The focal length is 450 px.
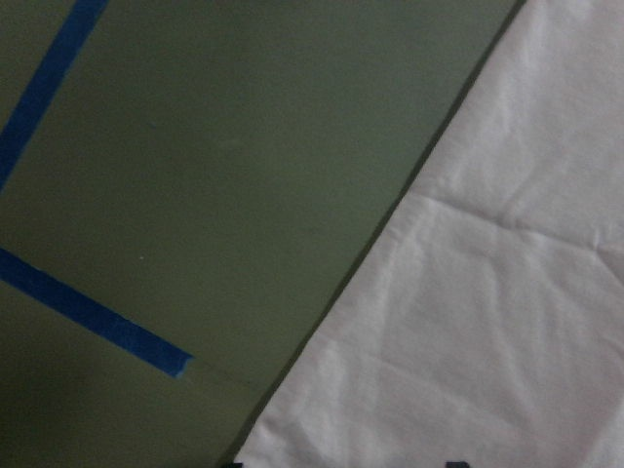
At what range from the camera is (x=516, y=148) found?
16.2 cm

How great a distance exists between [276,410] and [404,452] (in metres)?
0.05

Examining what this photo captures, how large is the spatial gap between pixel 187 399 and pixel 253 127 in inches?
3.92

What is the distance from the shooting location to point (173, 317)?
6.35 inches

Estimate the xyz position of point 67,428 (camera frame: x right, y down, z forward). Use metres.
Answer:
(-0.087, 0.068, 0.161)

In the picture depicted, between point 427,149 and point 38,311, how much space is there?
5.91 inches

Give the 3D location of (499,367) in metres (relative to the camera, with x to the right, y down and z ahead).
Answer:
(0.067, 0.047, 0.162)

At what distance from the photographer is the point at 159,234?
16.1 centimetres

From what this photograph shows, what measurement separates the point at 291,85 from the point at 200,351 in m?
0.10

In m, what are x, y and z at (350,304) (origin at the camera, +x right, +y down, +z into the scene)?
(0.014, 0.024, 0.161)

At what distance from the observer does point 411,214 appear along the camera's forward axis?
0.529ft

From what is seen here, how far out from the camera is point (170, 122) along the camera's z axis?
161 millimetres

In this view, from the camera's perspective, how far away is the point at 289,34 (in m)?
0.16

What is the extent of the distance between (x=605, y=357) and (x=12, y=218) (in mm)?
218

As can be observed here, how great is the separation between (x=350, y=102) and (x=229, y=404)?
0.379 ft

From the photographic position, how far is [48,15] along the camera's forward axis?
6.34 inches

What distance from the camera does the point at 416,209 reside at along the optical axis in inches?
6.34

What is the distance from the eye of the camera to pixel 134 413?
16.1 cm
